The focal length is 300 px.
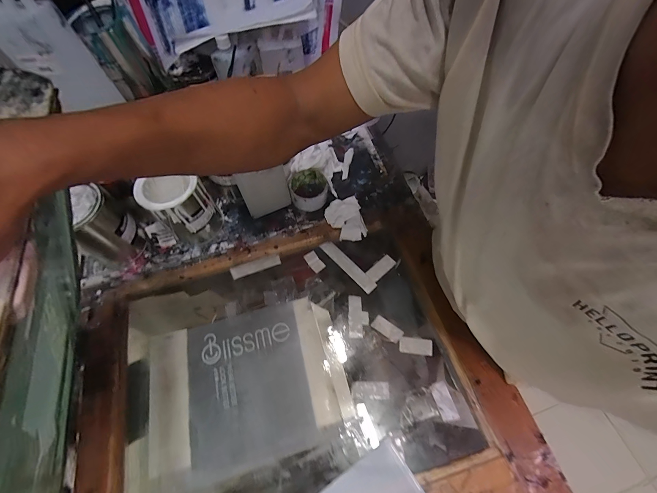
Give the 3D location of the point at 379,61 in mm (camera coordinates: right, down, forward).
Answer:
(46, -164, 263)

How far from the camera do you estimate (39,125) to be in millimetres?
166

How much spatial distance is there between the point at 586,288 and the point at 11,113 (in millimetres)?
437

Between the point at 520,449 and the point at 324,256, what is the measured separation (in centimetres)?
45.7

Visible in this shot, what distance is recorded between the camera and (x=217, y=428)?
482mm

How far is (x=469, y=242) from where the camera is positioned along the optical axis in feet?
1.151

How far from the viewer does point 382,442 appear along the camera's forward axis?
1.544 feet

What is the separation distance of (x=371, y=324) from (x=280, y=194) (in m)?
0.339

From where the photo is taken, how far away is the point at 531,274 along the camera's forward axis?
0.874 feet

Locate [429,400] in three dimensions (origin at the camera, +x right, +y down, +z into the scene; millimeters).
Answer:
(170, 258, 498)

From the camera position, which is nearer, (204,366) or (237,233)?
(204,366)

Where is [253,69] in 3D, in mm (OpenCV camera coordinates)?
(-175, -413, 689)

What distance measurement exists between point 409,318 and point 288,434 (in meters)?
0.287

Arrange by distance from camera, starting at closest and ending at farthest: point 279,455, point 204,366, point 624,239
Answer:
point 624,239 < point 279,455 < point 204,366

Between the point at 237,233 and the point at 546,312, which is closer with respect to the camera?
the point at 546,312

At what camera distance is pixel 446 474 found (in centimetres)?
45.1

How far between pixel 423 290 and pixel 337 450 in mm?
313

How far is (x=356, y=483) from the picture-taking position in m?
0.444

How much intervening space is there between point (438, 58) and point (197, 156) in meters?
0.227

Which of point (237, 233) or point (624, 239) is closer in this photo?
point (624, 239)

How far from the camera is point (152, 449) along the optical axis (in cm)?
48.1

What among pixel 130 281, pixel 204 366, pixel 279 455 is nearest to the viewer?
pixel 279 455

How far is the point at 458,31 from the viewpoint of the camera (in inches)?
9.34
